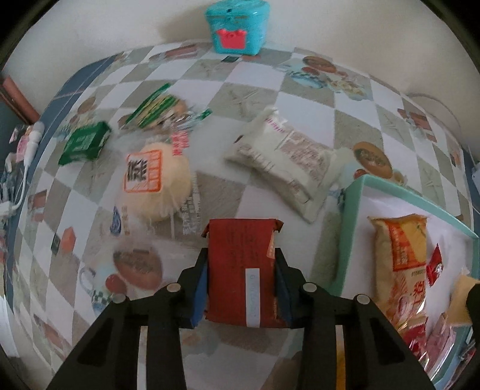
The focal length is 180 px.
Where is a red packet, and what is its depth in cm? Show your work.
Pixel: (240, 245)
Endpoints: (208, 274), (274, 272)
Size in the image = √((274 − 208)² + (274 − 272)²) = 66 px
Actual size ≈ 3.8 cm
Distance = focal length × actual size / size in the image = 180 × 3.8 / 66 = 10.4 cm
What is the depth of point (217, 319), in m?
0.092
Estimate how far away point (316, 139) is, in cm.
15.6
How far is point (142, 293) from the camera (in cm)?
12.2
